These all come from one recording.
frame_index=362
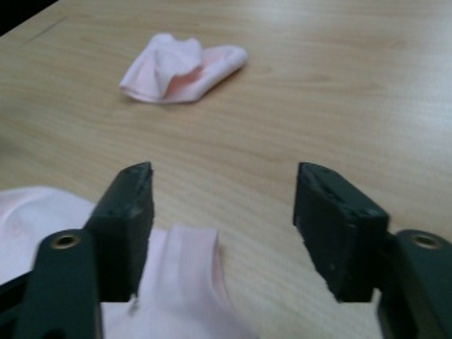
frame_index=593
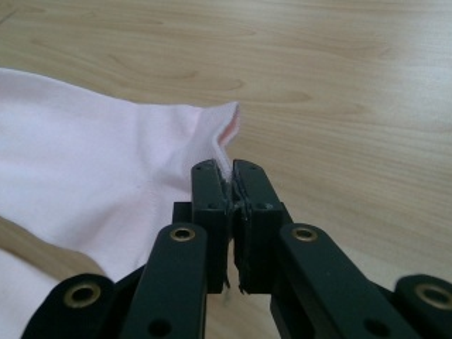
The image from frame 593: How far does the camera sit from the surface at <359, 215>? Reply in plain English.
Maybe 164 mm.
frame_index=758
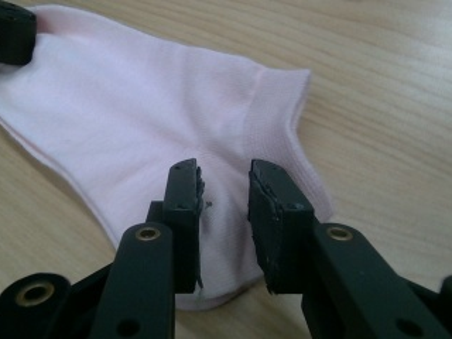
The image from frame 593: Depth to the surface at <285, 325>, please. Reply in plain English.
The surface at <285, 325> sits about 69 mm away.
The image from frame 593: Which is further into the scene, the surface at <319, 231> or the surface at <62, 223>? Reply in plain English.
Probably the surface at <62, 223>.
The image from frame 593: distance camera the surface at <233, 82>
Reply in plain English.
About 234 mm from the camera.
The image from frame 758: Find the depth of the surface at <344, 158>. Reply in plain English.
Maybe 124 mm.
